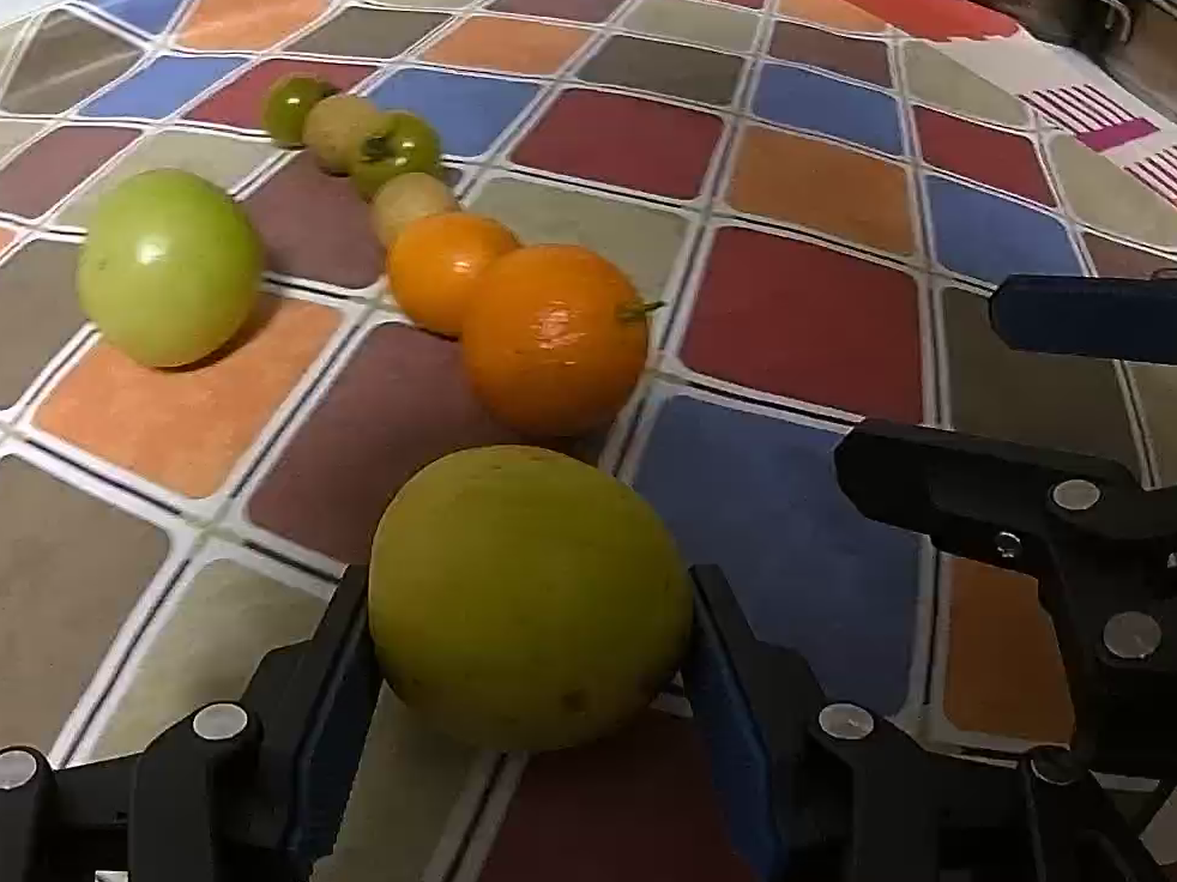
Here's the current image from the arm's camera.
The yellow-green fruit at pixel column 529, row 599 width? -> 0.045 meters
Compute the depth of the yellow-green fruit at pixel column 529, row 599 in camera coordinates. -> 0.091 meters
